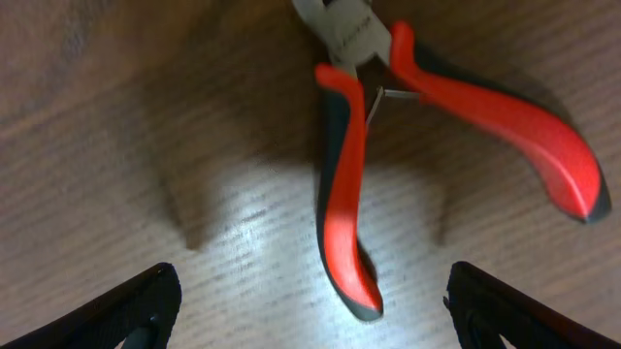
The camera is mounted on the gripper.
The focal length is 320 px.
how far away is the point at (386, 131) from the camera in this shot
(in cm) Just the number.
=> 9.1
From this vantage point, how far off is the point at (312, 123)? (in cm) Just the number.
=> 9.0
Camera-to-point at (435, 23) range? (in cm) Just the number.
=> 8.1
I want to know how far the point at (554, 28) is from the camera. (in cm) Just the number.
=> 8.1
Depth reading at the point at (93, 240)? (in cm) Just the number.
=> 10.6
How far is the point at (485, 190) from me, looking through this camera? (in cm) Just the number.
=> 9.8
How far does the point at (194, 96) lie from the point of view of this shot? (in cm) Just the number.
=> 8.8
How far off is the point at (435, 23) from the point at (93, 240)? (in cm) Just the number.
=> 12.5
